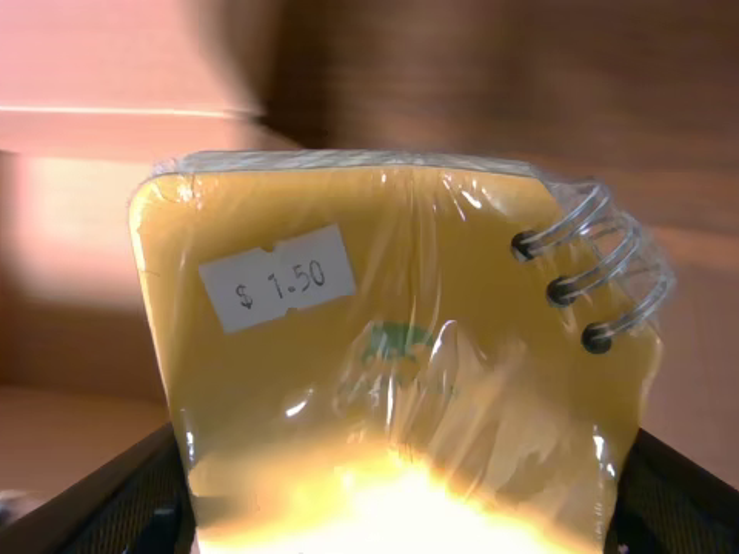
Input: Find the difference in distance from the camera, the surface at (x=264, y=88) versus the surface at (x=459, y=477). (in mm) Answer in a sentence.
Output: The surface at (x=264, y=88) is farther by 171 millimeters.
Input: what depth is the surface at (x=345, y=340) at
(in mm) Answer in a sentence.
Output: That's 74 millimeters.
Input: The surface at (x=693, y=502) or the surface at (x=428, y=93), farther from camera? Answer in a sentence.
Output: That's the surface at (x=428, y=93).
Input: Please tell me whether the surface at (x=576, y=128) or the surface at (x=233, y=200) is farther from the camera. Answer in a sentence.
Output: The surface at (x=576, y=128) is further away.
Input: how far is the surface at (x=576, y=128) from the surface at (x=459, y=477) in real life
(in mm) Answer in a sentence.
Output: That's roughly 191 millimeters.
Input: need distance the surface at (x=233, y=200) to the surface at (x=345, y=340)
(in mm) Tell me briefly.
Output: Just about 26 millimeters.
